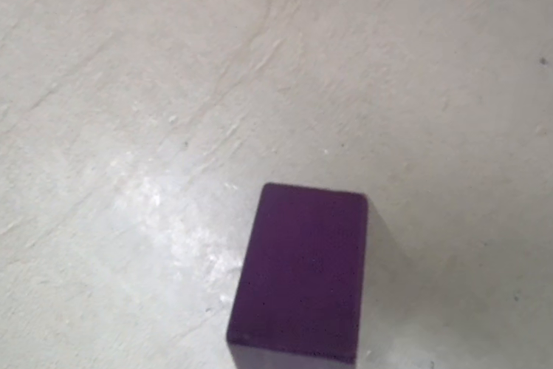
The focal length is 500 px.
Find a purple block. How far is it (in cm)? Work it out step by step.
Location: (293, 328)
Opposite edges: (238, 290), (359, 304)
Span in the image = sqrt((359 - 238)^2 + (304 - 290)^2) = 122 px
True span: about 2.9 cm
Distance = focal length * true span / span in the image = 500 * 2.9 / 122 = 11.9 cm
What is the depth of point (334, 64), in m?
0.133
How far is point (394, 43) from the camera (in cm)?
13.1
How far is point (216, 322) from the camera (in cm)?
14.3
